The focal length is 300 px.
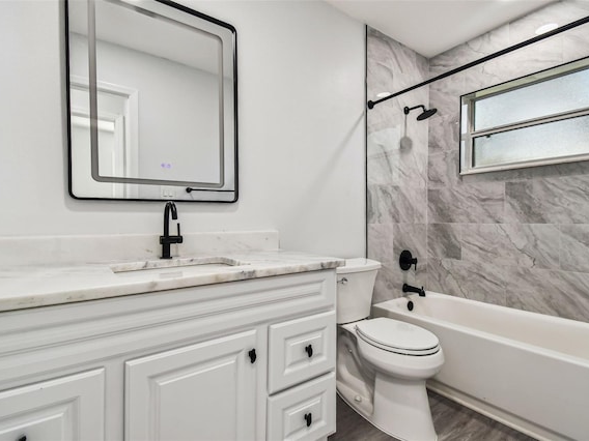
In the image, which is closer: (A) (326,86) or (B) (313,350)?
(B) (313,350)

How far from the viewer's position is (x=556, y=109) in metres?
2.02

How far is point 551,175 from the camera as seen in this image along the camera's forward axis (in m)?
1.99

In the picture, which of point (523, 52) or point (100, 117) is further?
point (523, 52)

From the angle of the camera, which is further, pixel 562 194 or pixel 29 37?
pixel 562 194

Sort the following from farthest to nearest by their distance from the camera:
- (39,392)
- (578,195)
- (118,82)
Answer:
(578,195) > (118,82) > (39,392)

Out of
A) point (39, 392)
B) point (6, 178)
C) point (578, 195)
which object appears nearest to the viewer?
point (39, 392)

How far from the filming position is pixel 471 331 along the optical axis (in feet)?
5.77

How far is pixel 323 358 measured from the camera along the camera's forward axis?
1235 mm

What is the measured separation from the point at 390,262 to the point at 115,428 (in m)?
1.98

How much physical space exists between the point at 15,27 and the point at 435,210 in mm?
2728

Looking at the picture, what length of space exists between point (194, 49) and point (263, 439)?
1.71 metres

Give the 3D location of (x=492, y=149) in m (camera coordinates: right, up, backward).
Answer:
(1.52, 0.55, -2.34)

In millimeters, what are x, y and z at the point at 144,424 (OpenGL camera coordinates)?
(-413, -564, -833)

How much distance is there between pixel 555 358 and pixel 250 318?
4.88 ft

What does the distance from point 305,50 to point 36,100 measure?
4.64 feet

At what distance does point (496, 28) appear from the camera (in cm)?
225

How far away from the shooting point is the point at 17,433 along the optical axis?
68 centimetres

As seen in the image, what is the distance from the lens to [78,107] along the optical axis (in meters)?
1.21

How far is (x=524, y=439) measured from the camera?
1.50 m

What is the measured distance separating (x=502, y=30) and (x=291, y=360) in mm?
2684

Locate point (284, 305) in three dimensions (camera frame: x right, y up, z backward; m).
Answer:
(-0.04, -0.32, -1.12)

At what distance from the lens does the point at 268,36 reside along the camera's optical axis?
5.65 ft
